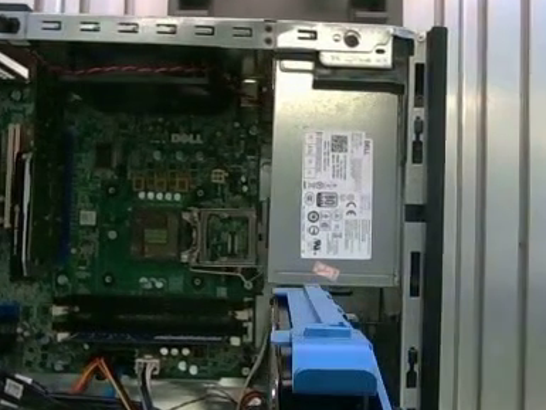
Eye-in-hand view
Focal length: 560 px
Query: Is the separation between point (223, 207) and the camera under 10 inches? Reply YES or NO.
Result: NO.
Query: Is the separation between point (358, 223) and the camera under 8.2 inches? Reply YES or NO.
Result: NO.
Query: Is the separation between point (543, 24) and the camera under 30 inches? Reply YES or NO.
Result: YES.
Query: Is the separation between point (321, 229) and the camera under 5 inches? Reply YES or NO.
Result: NO.
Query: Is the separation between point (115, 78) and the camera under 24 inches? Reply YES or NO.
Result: YES.
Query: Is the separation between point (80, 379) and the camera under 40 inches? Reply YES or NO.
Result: YES.
